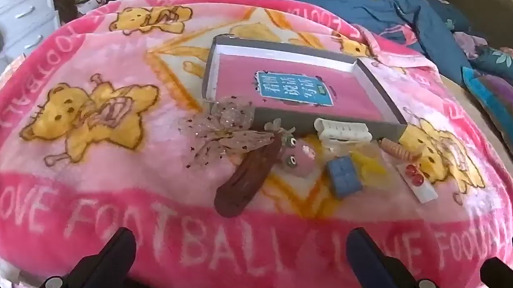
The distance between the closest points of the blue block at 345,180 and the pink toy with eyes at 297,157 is 0.017m.
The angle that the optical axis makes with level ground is 44°.
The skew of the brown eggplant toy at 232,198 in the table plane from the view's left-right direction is 61°.
